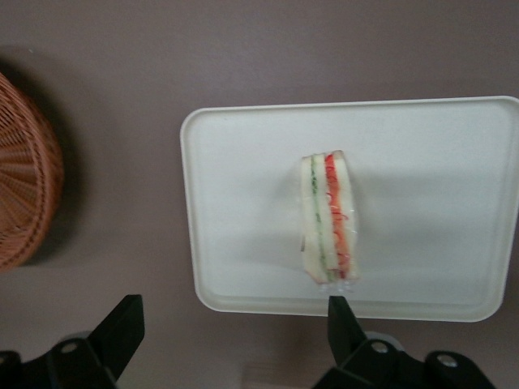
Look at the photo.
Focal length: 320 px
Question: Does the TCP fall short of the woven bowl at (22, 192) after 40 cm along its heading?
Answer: Nope

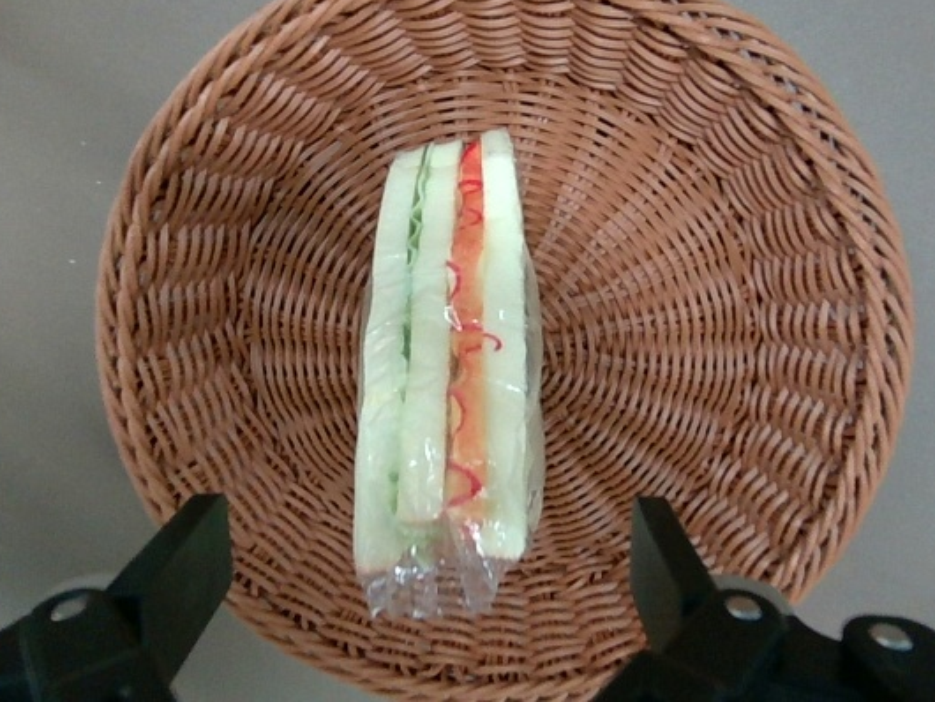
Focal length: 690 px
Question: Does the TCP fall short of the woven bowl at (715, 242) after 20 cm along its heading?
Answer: Nope

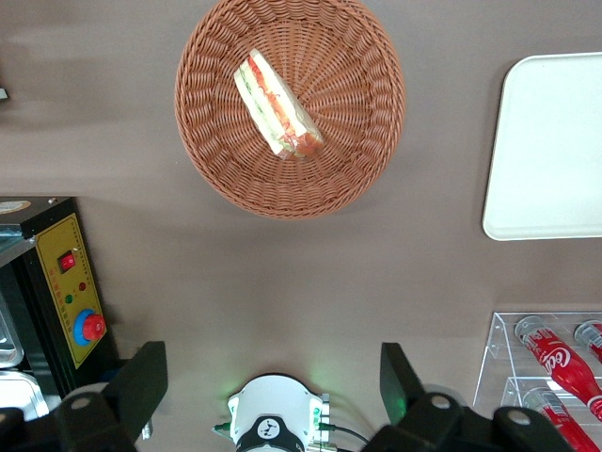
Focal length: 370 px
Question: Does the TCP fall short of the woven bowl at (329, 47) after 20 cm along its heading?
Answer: Yep

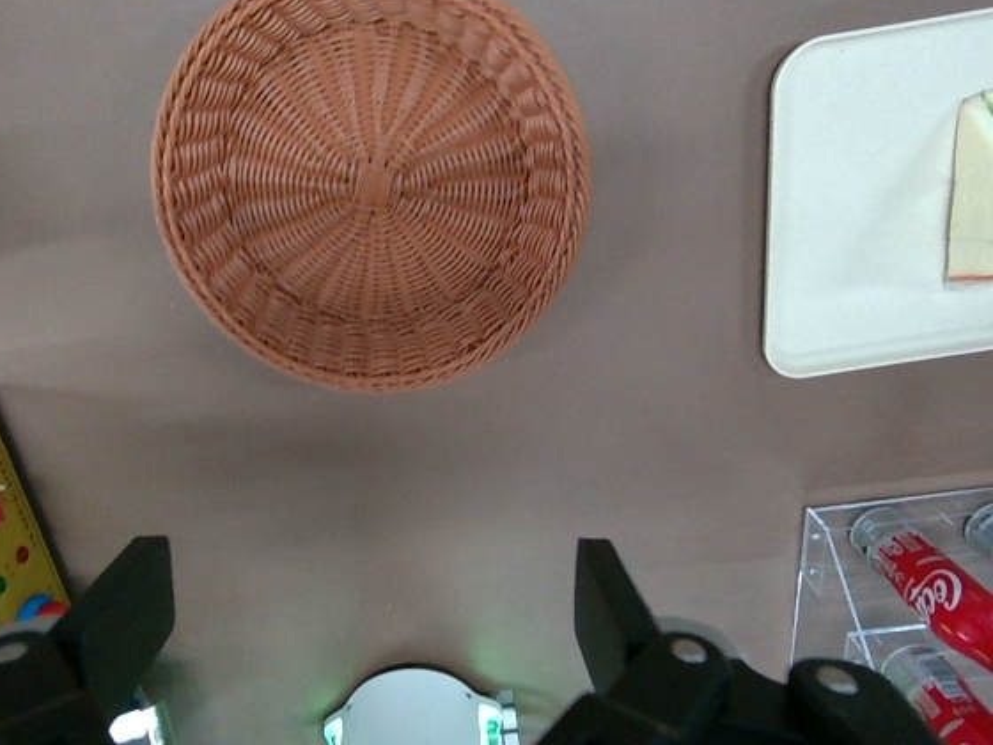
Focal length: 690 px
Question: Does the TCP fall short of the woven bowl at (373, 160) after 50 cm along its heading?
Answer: Nope

